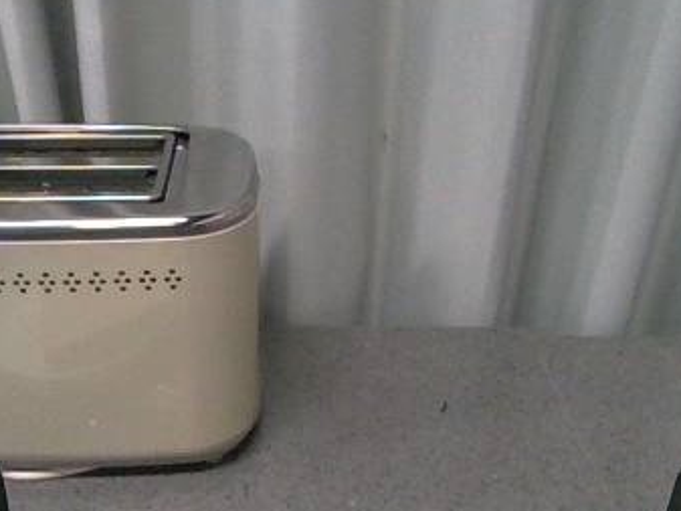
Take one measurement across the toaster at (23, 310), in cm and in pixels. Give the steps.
Real span ~ 22.5 cm
Edge pixels: (23, 126), (23, 475)
Span in pixels = 475 - 126 = 349 px
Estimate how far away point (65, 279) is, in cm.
42.9
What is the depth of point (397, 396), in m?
0.587
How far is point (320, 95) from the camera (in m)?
0.587
